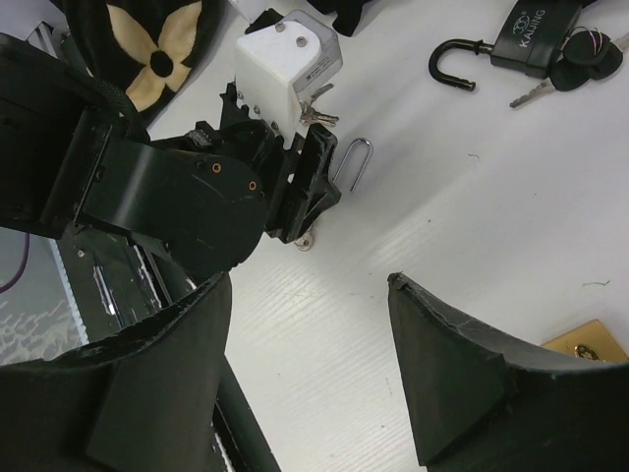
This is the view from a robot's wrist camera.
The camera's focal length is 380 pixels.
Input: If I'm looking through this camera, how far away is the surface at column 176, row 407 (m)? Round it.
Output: From where the picture was taken, the surface at column 176, row 407 is about 0.09 m away.
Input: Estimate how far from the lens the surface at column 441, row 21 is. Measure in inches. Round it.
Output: The range from the camera to the surface at column 441, row 21 is 14 in.
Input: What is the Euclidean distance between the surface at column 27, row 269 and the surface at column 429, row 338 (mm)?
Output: The straight-line distance between the surface at column 27, row 269 and the surface at column 429, row 338 is 620 mm.
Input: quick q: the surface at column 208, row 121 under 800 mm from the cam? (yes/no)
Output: Yes
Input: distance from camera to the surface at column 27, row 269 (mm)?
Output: Seen from the camera, the surface at column 27, row 269 lies at a depth of 537 mm.
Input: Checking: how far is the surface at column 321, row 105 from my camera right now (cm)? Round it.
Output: The camera is separated from the surface at column 321, row 105 by 40 cm.
